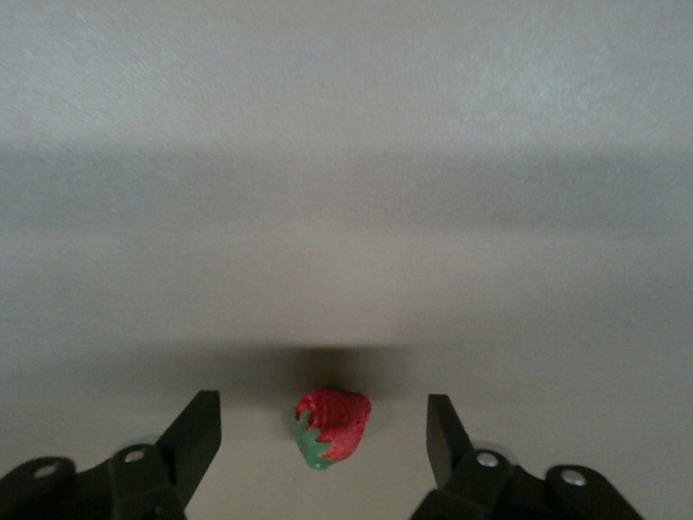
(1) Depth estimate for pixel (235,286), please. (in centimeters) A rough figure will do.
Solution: 18
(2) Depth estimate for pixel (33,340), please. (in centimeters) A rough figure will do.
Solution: 18
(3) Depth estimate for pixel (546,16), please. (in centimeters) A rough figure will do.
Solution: 15
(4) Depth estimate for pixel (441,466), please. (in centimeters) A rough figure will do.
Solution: 13
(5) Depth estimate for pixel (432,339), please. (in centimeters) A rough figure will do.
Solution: 19
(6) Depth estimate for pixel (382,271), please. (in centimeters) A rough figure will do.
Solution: 18
